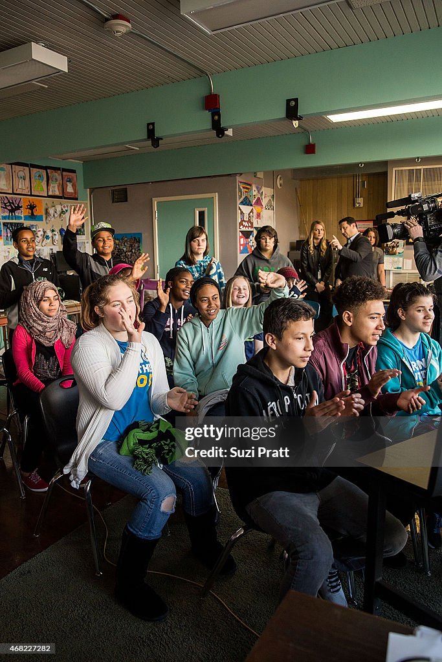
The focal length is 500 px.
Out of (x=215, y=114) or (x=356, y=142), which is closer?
(x=215, y=114)

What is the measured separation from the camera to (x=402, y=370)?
2.26 metres

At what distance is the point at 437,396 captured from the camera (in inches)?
86.1

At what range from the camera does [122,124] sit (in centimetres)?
453

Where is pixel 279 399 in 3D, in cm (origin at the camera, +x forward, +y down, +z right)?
(172, 24, 20)

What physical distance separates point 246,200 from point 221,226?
52 centimetres

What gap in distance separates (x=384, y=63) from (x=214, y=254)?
393cm

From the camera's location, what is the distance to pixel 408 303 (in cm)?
228

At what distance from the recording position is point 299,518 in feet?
4.92

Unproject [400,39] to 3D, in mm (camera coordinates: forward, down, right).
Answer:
(3314, -1931, 1189)

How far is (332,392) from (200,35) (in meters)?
2.57

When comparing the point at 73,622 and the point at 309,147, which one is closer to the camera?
the point at 73,622

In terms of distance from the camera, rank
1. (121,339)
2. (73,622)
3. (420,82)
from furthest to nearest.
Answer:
1. (420,82)
2. (121,339)
3. (73,622)

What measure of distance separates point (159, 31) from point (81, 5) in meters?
0.55

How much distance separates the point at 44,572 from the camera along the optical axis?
6.59ft

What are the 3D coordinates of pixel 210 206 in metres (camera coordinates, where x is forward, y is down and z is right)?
(6.93, -1.72, -0.14)

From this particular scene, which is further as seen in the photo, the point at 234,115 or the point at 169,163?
the point at 169,163

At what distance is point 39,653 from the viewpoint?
1604 mm

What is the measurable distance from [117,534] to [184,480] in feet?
1.88

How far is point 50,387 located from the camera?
211 cm

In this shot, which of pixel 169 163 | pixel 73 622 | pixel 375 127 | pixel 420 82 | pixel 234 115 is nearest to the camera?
pixel 73 622

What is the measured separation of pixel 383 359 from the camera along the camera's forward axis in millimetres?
2264

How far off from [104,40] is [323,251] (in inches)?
114
